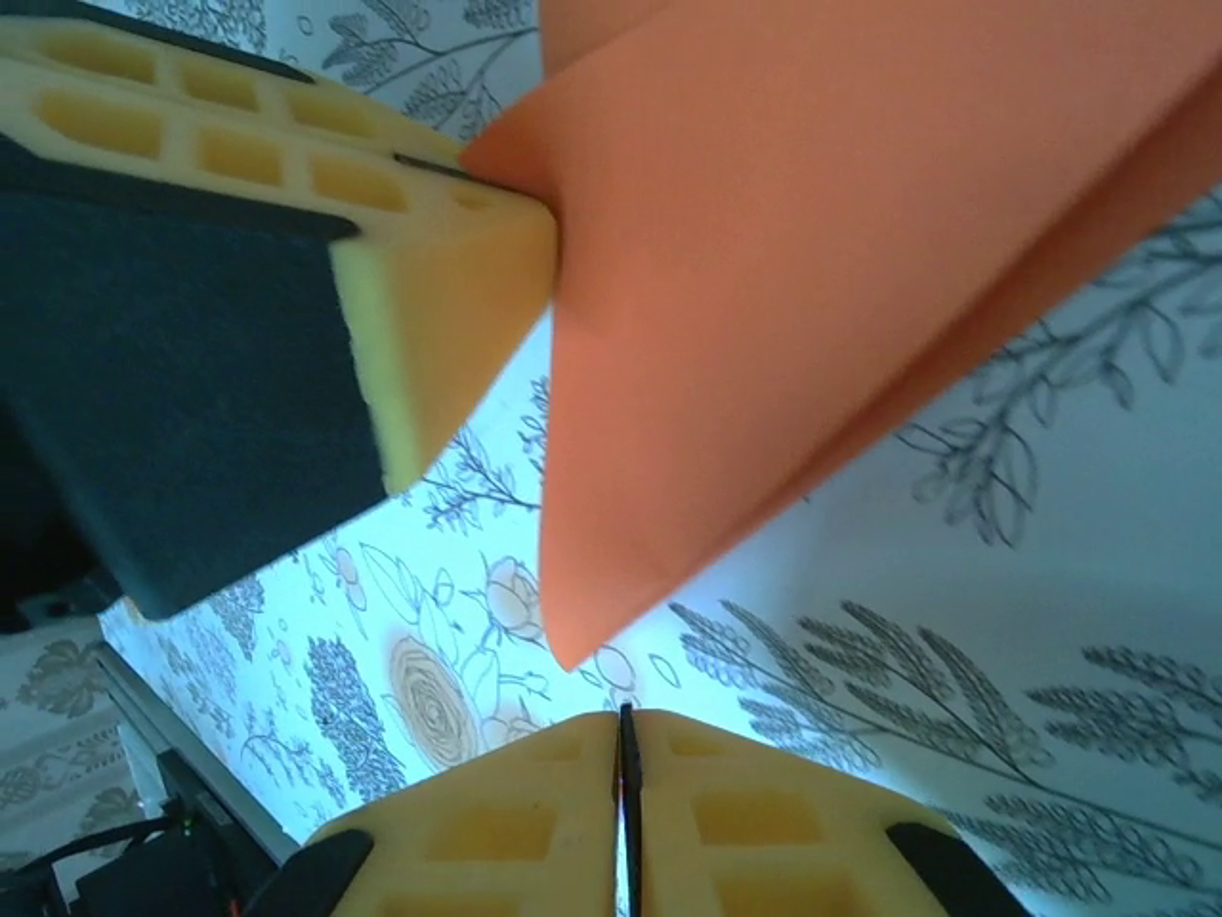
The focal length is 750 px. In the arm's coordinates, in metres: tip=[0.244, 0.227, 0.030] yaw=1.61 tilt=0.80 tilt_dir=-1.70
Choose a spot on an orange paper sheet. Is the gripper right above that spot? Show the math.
Orange paper sheet: at (816, 199)
Where the gripper would land: (725, 673)
Error right in the image ≈ 0.013 m
Error up in the image ≈ 0.064 m
Image right, in the arm's axes = (cos(yaw), sin(yaw)) = (cos(1.61), sin(1.61)) = (-0.039, 0.999)
Image up, in the arm's axes = (-sin(yaw), cos(yaw)) = (-0.999, -0.039)
Move = error right × image right + error up × image up = 0.013 × (-0.039, 0.999) + 0.064 × (-0.999, -0.039) = (-0.064, 0.010) m
Goal = tip + move = (0.244, 0.227) + (-0.064, 0.010) = (0.180, 0.237) m
Distance to move = √((-0.064)² + 0.010²) = 0.065 m
Lined up (within 0.02 m)? 0.065 ≥ 0.02, so no
